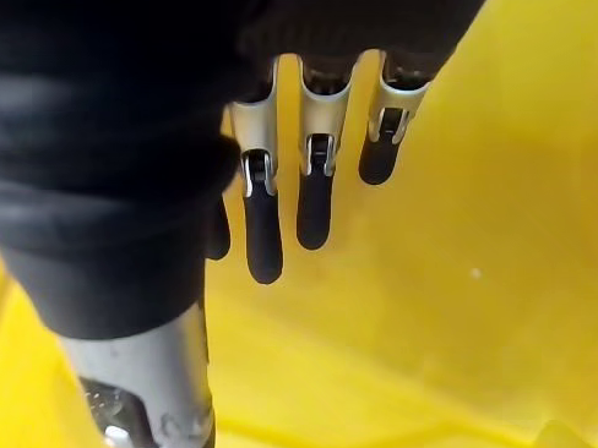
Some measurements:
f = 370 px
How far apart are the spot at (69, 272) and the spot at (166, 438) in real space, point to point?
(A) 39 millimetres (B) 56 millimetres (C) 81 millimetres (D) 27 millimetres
(A) 39 millimetres
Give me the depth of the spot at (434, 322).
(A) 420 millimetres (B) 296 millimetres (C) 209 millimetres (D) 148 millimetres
(C) 209 millimetres
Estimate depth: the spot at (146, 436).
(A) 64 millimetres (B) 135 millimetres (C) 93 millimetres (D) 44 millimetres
(A) 64 millimetres
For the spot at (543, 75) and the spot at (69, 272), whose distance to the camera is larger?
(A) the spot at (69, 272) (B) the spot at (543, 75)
(B) the spot at (543, 75)
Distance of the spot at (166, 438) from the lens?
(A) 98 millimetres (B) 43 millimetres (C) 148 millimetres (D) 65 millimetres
(D) 65 millimetres
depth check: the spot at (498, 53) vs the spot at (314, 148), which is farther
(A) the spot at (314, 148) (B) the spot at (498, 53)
(B) the spot at (498, 53)
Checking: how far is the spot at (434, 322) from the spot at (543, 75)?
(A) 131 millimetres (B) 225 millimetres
(A) 131 millimetres
